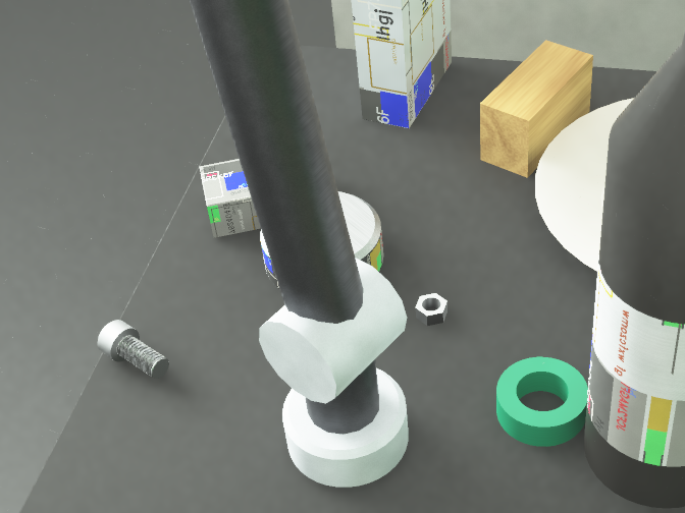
If you measured straight from the nut at pixel (431, 303) to the bolt at pixel (130, 348) with a ruler, what would you get? Answer in a sentence. Answer: The distance separating the nut at pixel (431, 303) and the bolt at pixel (130, 348) is roughly 20.3 cm.
How far is the surface at (210, 75) to the block at pixel (534, 107)? Answer in a sentence. Answer: The segment joining the surface at (210, 75) and the block at pixel (534, 107) has a length of 163.5 cm.
Not the pixel distance, the real one: how far is the surface at (215, 66) from the surface at (412, 252)? Answer in a sentence. Answer: The actual distance between the surface at (215, 66) and the surface at (412, 252) is close to 33.4 cm.
Find the depth of the surface at (210, 75). Answer in a sentence. Answer: Relative to the camera, the surface at (210, 75) sits at a depth of 244.8 cm.
Which is the far one, the nut at pixel (431, 303) or the surface at (380, 89)? Answer in a sentence. Answer: Seen from the camera, of the nut at pixel (431, 303) and the surface at (380, 89) the further one is the surface at (380, 89).
Tell me the distance from the viewpoint to the bolt at pixel (130, 348). Answer in a sentence. Answer: The range from the camera to the bolt at pixel (130, 348) is 79.3 cm.
